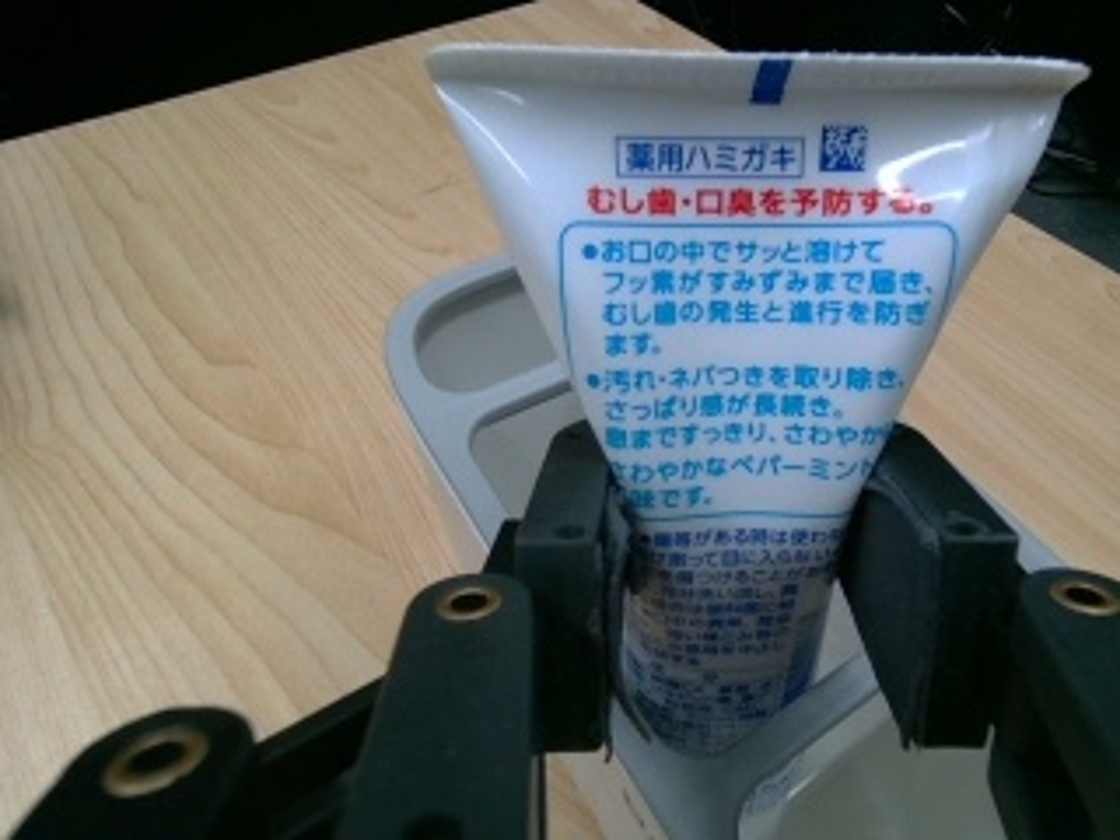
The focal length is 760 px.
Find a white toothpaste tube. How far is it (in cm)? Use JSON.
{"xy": [750, 201], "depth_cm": 7.4}
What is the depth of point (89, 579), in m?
0.234
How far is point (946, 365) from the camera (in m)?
0.319
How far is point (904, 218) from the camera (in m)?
0.075
